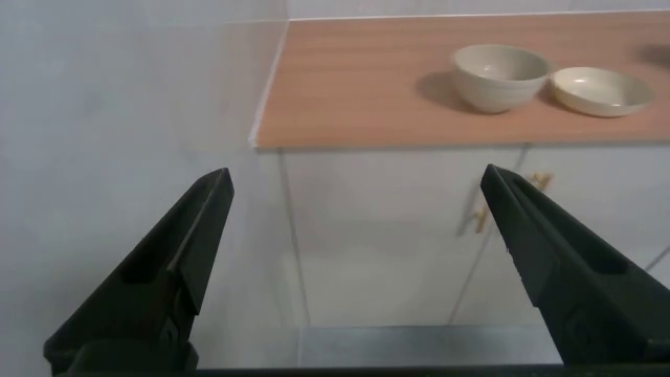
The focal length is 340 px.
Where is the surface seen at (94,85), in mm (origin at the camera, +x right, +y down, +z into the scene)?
(-133, -59, 185)

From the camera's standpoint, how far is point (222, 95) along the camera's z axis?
0.374 m

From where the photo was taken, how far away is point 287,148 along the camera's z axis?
1.681 ft

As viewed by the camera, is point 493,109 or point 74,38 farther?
point 493,109

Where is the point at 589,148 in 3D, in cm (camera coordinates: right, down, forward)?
(40.8, -7.1, 53.5)

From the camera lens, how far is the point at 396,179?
0.568m

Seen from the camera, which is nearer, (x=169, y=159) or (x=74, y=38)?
(x=74, y=38)

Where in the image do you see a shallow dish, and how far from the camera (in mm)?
(600, 90), 595 mm

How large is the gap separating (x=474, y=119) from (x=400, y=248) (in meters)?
0.306

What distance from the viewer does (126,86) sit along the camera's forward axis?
8.32 inches

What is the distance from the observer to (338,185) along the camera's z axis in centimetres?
57.2

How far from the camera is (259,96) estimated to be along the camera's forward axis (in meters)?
0.525

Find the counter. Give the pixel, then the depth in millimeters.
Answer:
(356,84), 626 millimeters

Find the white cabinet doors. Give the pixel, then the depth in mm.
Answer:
(397, 231), 667 mm

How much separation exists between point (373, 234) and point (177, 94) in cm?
47.2

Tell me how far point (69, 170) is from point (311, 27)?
820 mm

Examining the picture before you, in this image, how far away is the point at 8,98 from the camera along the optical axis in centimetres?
13.7

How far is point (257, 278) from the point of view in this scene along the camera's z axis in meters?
0.516

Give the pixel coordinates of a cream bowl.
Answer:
(500, 75)

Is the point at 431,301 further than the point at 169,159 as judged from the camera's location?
Yes

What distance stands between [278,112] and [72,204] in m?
0.395
